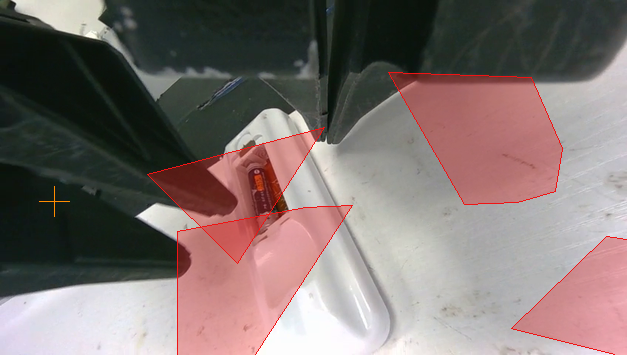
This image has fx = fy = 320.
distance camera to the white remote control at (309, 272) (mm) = 123
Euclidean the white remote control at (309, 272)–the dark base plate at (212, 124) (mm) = 163
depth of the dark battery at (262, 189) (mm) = 155
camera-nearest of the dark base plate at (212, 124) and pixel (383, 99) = pixel (383, 99)
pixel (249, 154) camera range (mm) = 167
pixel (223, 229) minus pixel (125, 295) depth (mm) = -36
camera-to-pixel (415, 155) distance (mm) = 135
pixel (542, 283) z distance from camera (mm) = 95
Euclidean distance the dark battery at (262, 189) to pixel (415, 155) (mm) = 73
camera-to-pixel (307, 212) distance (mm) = 132
